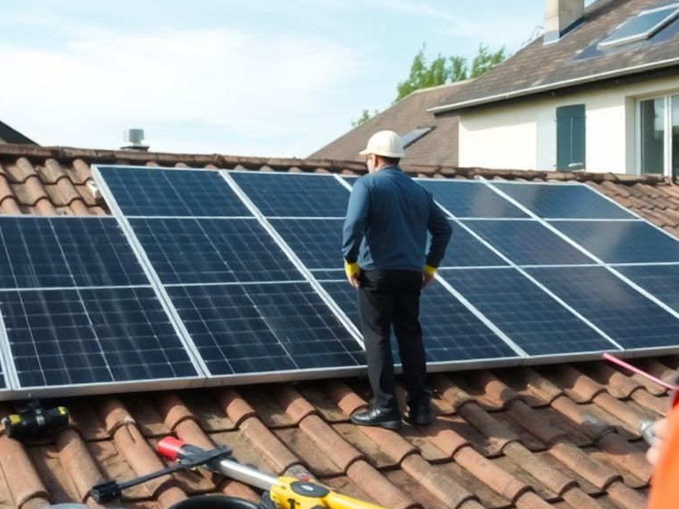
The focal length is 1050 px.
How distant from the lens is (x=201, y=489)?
449cm

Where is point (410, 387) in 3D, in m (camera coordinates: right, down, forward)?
(0.37, 0.70, 5.58)

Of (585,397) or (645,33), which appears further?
(645,33)

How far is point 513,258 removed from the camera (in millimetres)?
7661

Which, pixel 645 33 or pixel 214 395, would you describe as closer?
pixel 214 395

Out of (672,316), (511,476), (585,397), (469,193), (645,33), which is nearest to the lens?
(511,476)

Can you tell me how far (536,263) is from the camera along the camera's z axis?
7.68 metres

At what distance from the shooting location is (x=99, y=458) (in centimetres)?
467

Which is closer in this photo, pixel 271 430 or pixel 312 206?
pixel 271 430

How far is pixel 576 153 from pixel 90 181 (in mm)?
16820

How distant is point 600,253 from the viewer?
324 inches

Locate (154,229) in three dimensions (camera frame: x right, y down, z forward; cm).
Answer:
(-118, -16, 671)

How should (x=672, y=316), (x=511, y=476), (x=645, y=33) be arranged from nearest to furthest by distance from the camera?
(x=511, y=476) < (x=672, y=316) < (x=645, y=33)

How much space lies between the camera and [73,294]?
5.69m

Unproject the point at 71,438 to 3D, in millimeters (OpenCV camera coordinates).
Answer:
(-1202, 825, 4708)

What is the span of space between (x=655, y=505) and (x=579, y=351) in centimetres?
553

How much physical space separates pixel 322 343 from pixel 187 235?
1349 millimetres

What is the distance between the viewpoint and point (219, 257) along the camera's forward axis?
21.4 feet

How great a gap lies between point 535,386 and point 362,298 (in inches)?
50.7

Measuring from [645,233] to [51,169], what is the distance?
497 centimetres

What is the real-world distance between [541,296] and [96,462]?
3.57m

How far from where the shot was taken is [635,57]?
2121 cm

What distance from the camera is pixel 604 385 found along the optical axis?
251 inches
